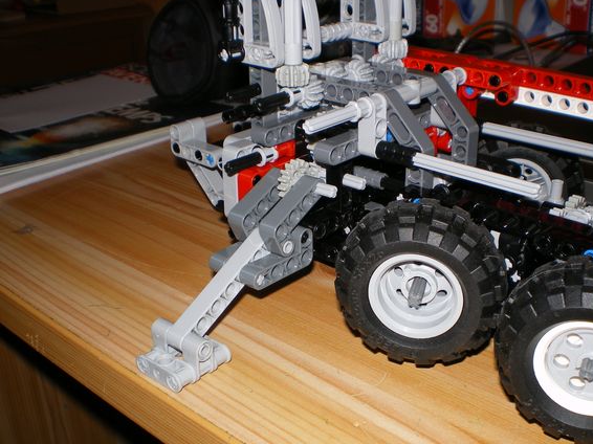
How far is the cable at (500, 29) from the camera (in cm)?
65.0
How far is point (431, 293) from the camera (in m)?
0.24
